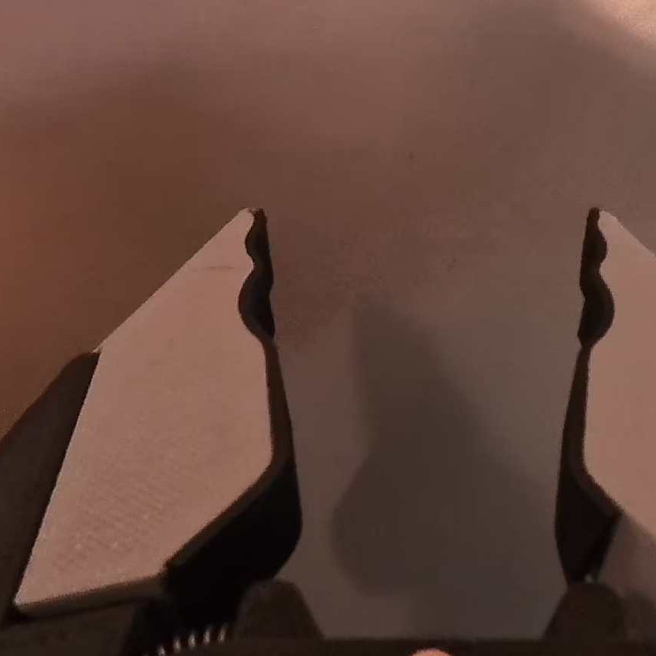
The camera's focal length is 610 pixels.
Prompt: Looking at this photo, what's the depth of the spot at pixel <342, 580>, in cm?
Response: 15.7cm

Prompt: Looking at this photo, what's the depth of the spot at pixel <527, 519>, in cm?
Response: 15.9cm

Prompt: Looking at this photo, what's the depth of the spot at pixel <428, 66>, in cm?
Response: 22.3cm

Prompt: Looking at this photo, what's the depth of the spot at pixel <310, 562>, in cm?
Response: 15.9cm

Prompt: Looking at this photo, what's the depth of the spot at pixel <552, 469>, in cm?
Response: 16.3cm

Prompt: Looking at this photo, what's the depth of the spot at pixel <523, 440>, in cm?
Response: 16.7cm

